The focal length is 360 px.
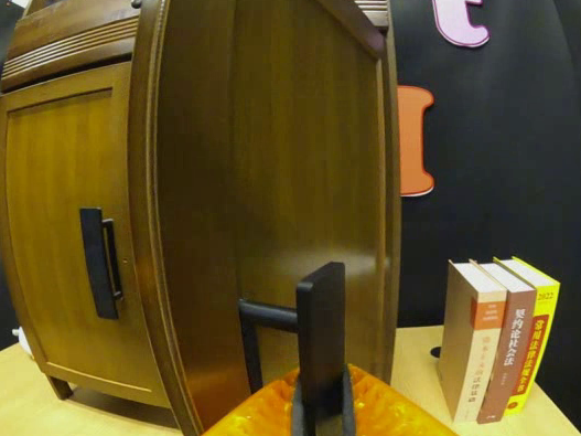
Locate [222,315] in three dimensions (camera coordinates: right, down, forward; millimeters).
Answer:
(-31, 49, 150)

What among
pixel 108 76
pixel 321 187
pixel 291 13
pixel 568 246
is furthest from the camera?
pixel 568 246

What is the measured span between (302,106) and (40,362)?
65.4 cm

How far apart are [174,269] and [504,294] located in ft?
1.467

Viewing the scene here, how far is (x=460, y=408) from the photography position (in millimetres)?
466

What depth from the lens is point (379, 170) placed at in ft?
1.160

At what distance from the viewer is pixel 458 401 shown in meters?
0.469

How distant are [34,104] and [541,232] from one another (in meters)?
1.211

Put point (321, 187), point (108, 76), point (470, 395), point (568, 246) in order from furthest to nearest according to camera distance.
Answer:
point (568, 246) > point (470, 395) > point (108, 76) > point (321, 187)

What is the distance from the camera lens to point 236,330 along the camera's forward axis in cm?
15.7

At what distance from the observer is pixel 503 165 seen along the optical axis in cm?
85.1

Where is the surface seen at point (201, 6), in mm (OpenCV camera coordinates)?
(-41, -102, 123)

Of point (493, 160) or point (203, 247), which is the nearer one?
point (203, 247)

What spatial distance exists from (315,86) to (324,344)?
18.2cm

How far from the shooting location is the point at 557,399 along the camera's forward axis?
2.515ft

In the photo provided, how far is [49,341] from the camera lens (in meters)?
0.451

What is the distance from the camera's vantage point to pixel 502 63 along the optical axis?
0.806 m

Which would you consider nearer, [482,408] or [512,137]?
[482,408]

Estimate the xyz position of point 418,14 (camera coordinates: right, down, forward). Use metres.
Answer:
(0.373, -0.689, 0.841)

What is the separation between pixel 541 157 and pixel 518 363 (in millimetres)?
714

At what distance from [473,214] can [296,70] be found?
869mm

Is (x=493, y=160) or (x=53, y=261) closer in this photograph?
(x=53, y=261)

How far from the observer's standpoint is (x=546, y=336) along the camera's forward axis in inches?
15.78
